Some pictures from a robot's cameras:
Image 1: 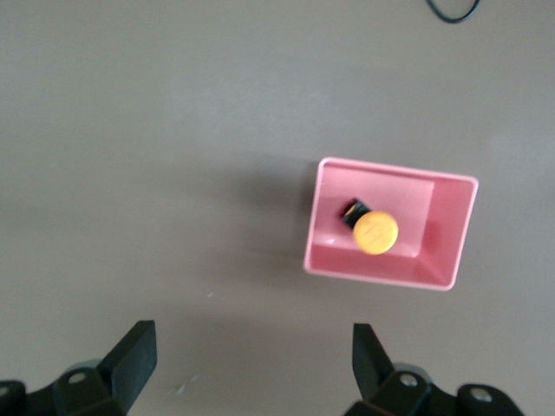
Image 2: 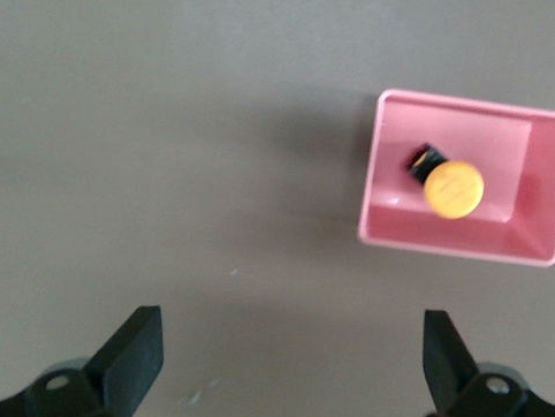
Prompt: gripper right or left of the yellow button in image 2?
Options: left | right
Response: left

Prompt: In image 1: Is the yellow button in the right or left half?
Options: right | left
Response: right

